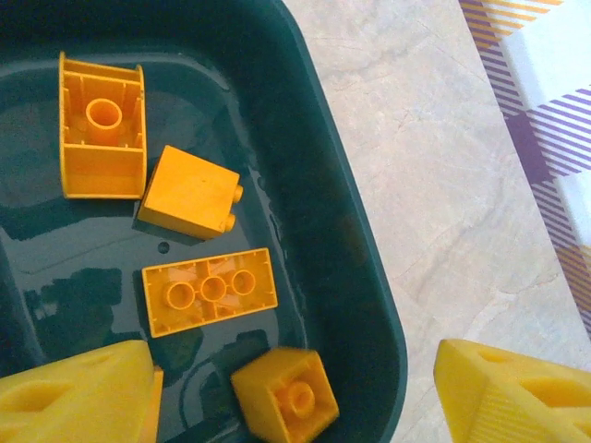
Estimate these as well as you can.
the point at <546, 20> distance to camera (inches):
15.1
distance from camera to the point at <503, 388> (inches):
2.6
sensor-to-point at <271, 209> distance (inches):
8.7
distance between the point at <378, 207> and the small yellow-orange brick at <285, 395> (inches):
6.1
